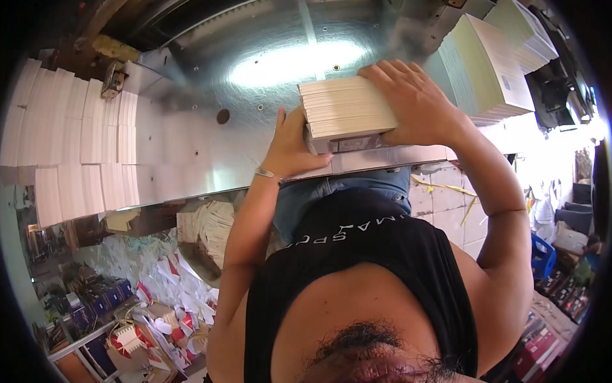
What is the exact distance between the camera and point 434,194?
1077mm

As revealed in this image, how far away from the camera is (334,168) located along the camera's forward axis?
41.7 cm

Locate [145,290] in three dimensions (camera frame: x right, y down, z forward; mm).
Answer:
(-1580, 980, 1310)

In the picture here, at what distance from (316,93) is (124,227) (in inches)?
36.91

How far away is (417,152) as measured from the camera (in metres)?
0.39

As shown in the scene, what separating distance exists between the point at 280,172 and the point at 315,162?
0.07 meters

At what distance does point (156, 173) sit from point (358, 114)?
616 millimetres

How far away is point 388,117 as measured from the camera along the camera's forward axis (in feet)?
0.81

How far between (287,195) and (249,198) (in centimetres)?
19.7

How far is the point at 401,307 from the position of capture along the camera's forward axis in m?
0.14

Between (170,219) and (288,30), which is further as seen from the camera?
(170,219)

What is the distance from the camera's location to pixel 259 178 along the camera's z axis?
1.249 ft

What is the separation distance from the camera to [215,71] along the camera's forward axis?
17.10 inches

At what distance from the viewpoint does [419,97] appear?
0.20 meters

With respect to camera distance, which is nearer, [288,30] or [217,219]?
[288,30]

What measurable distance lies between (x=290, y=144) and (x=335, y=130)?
0.413 ft

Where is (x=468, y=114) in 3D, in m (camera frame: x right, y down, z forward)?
(0.367, -0.173, 0.310)

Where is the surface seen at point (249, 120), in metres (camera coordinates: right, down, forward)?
(-0.130, -0.165, 0.429)

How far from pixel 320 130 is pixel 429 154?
0.29 meters

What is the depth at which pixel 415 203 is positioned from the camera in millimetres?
1108
